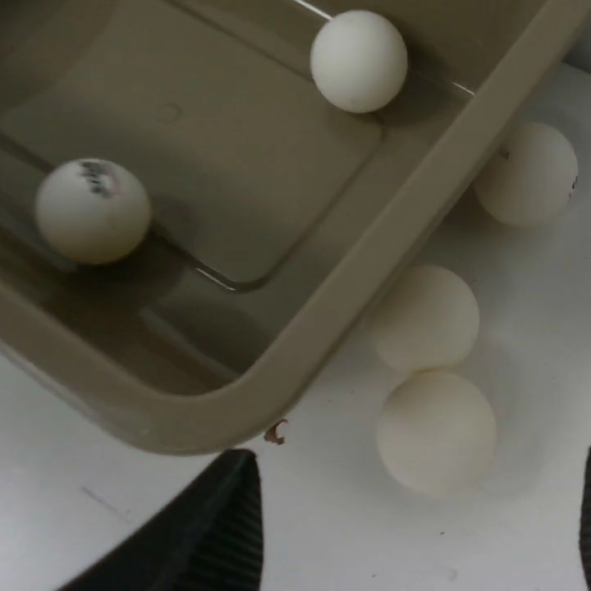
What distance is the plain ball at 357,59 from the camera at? That's 304 mm.
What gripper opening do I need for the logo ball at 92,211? About 41 mm, judging by the image.
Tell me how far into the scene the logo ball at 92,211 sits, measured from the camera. 275 mm, roughly.
